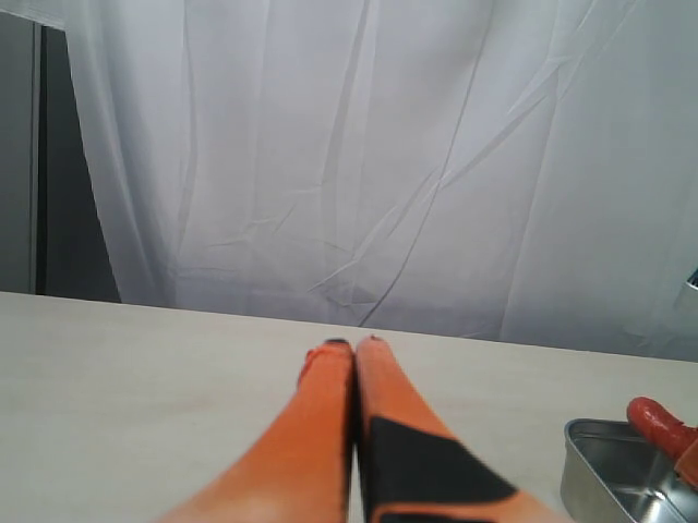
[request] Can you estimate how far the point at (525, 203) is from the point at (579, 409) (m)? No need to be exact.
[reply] About 0.30 m.
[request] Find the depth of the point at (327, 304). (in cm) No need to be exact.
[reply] About 81 cm.
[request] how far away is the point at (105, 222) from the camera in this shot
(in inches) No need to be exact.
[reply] About 31 in.
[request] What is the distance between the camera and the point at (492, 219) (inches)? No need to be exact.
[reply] About 31 in.
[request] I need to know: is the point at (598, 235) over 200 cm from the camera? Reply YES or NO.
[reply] NO.
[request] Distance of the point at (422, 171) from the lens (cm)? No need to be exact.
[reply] About 76 cm.
